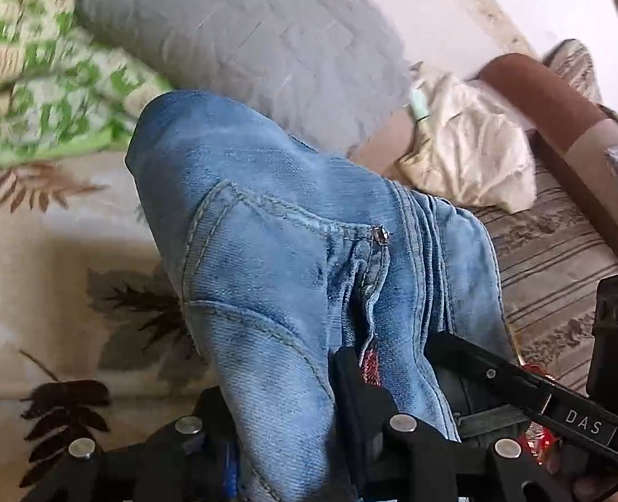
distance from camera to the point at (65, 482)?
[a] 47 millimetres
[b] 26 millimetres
a
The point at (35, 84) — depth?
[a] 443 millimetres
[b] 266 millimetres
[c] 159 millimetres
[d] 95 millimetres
b
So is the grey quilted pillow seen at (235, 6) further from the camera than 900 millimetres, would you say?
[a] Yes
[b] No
b
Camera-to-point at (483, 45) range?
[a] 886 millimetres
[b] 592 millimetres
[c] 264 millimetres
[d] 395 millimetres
a
